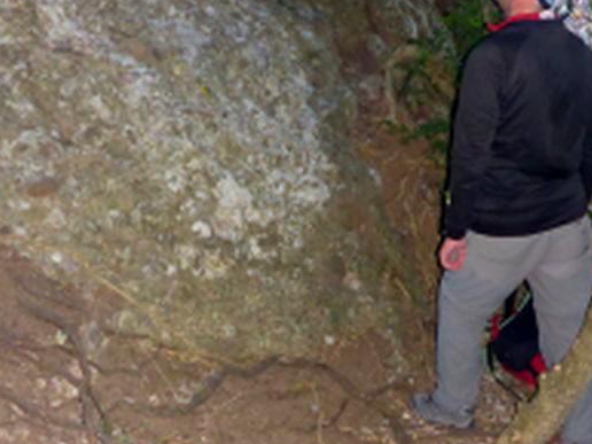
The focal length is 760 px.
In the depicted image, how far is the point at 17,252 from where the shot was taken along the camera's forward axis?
13.8 feet

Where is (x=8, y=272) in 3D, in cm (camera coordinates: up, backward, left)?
(-27, -412, 155)

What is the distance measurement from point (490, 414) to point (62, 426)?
2637mm

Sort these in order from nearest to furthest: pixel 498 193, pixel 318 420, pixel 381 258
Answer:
pixel 498 193, pixel 318 420, pixel 381 258

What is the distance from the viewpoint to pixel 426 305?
527cm

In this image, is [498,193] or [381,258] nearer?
[498,193]

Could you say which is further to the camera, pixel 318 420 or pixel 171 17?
pixel 171 17

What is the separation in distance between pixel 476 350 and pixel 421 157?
2.14m

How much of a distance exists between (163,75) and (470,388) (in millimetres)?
2843

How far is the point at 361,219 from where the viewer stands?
527 centimetres

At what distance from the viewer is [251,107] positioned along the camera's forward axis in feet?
17.4

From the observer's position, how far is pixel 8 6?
16.5 feet

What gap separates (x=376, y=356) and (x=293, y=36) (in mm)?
2597

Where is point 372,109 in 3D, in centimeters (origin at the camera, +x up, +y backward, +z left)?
(90, -605, -61)

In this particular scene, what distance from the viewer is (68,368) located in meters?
3.96

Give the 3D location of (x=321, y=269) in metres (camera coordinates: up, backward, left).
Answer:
(-0.30, -4.91, -0.17)

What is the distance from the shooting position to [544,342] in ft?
13.6

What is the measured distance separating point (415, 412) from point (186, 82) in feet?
8.66

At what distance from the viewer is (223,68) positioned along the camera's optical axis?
17.6ft

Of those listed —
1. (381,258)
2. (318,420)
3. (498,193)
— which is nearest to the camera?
(498,193)

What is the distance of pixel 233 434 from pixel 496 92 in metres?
2.23

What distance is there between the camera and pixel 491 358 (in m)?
4.71
